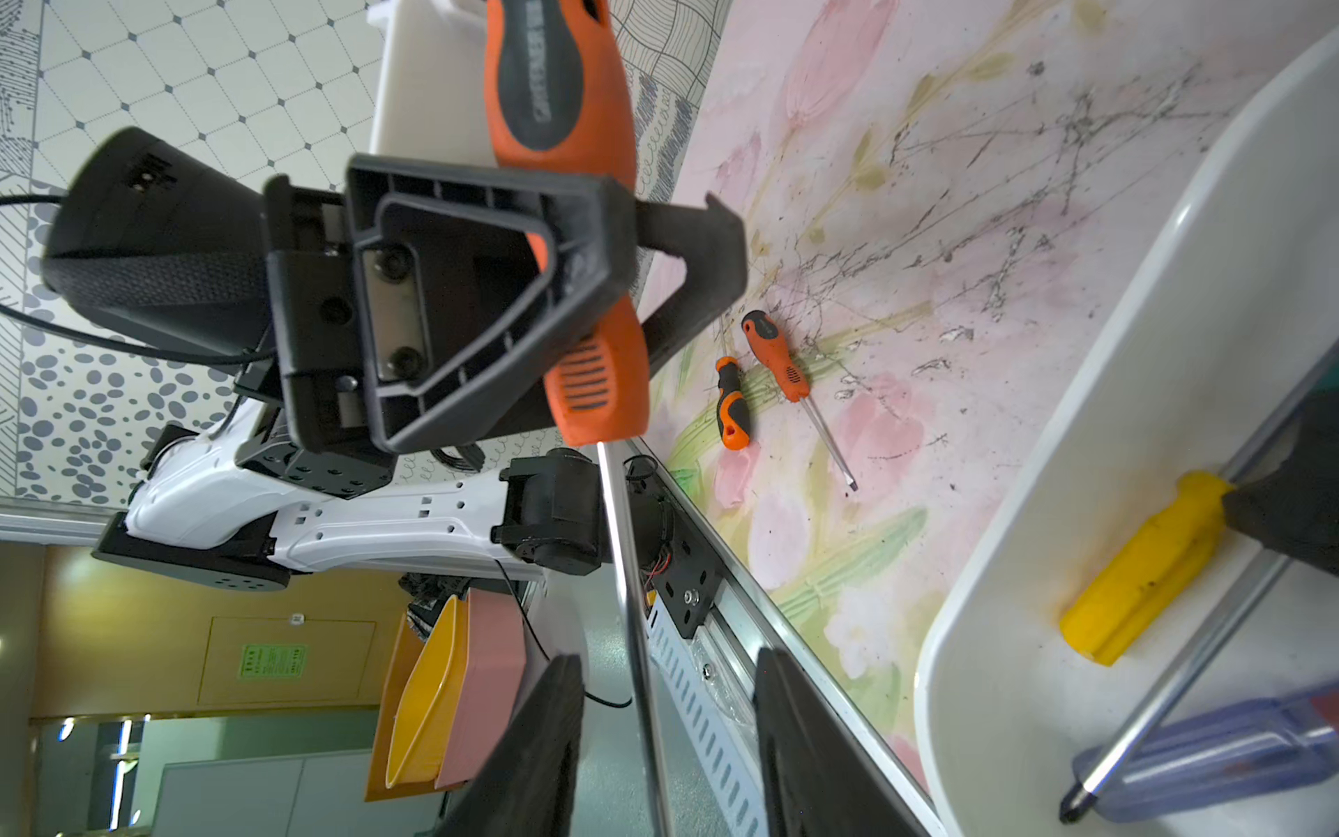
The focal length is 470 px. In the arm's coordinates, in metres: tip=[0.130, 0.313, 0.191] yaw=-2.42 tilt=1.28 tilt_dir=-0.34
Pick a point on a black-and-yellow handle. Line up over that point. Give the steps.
Black-and-yellow handle: pixel (732, 408)
Spot straight below the gripper: (1084, 691)
Gap right in the image ≈ -0.156 m
Gap up in the image ≈ 0.185 m
Image right, in the arm's axes = (cos(yaw), sin(yaw)) = (cos(-2.42), sin(-2.42)) = (-0.751, -0.661)
Image up, in the arm's axes = (-sin(yaw), cos(yaw)) = (0.661, -0.751)
Move = gap right · image right + gap up · image up = -0.156 · (-0.751, -0.661) + 0.185 · (0.661, -0.751) = (0.239, -0.036) m
Goal = tip + move = (0.130, 0.313) + (0.239, -0.036) = (0.369, 0.277) m
Length of the move = √(0.239² + (-0.036)²) = 0.242 m
Lined up before the move (within 0.02 m)? 0.242 ≥ 0.02, so no
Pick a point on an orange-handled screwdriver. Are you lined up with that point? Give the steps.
Orange-handled screwdriver: pixel (769, 347)
Spot straight below the gripper: (1084, 691)
Gap right in the image ≈ -0.108 m
Gap up in the image ≈ 0.209 m
Image right, in the arm's axes = (cos(yaw), sin(yaw)) = (cos(-2.42), sin(-2.42)) = (-0.751, -0.661)
Image up, in the arm's axes = (-sin(yaw), cos(yaw)) = (0.661, -0.751)
Move = gap right · image right + gap up · image up = -0.108 · (-0.751, -0.661) + 0.209 · (0.661, -0.751) = (0.219, -0.086) m
Goal = tip + move = (0.130, 0.313) + (0.219, -0.086) = (0.349, 0.227) m
Length of the move = √(0.219² + (-0.086)²) = 0.235 m
Lined up (within 0.02 m)? 0.235 ≥ 0.02, so no
